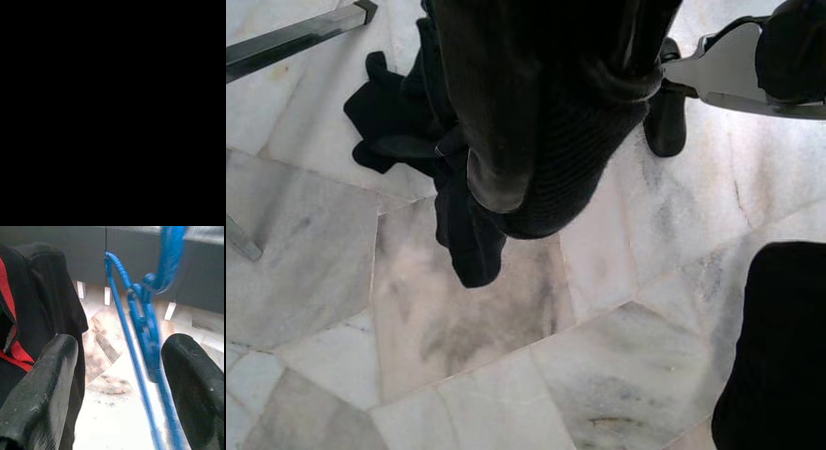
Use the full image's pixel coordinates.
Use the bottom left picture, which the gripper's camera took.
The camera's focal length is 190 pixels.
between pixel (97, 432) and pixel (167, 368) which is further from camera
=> Pixel (97, 432)
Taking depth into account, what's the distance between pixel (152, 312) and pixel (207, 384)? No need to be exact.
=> 5 centimeters
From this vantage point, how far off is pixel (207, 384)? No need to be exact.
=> 7 centimeters
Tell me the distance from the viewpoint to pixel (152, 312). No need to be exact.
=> 10 centimeters
